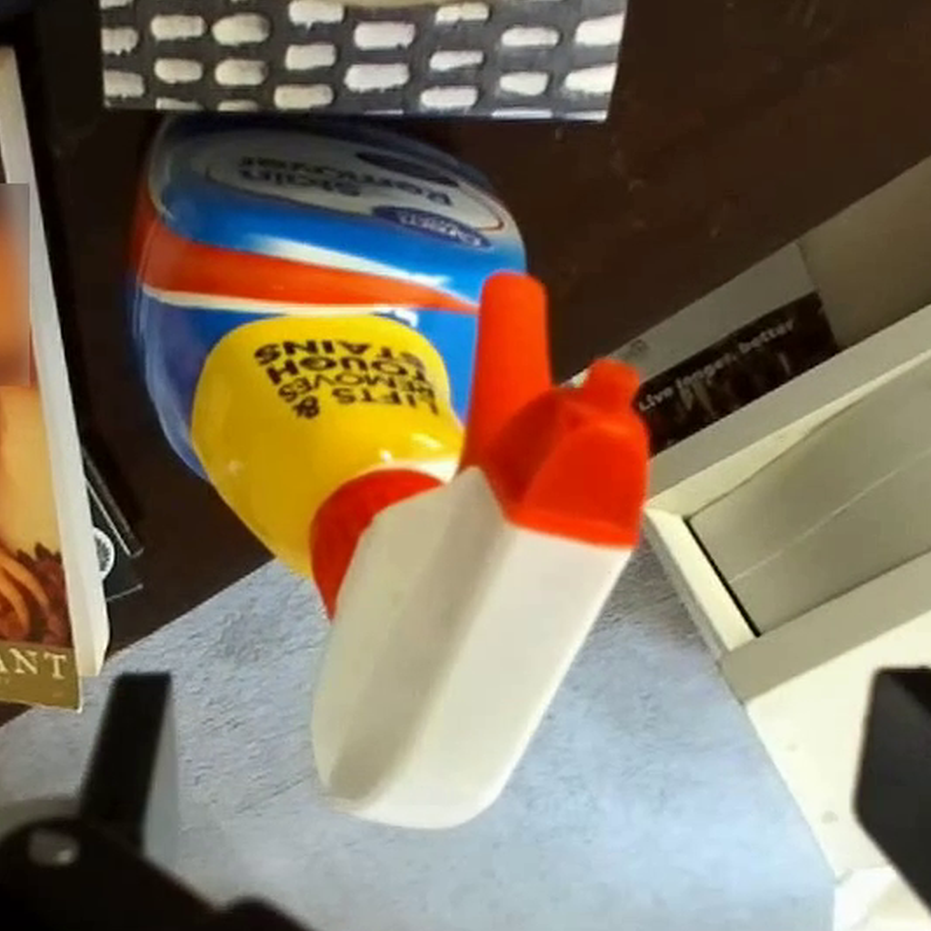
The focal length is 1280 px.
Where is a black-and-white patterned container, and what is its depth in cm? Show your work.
Position in the image: (217, 44)
Edges: (102, 19), (622, 19)
Size in pixels = 622 − 102 = 520 px
Real size ≈ 10.9 cm
Depth = focal length × real size / size in pixels = 1280 × 10.9 / 520 = 26.8 cm
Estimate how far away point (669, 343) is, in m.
1.241
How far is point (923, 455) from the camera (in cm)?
76.4
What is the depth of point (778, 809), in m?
1.892
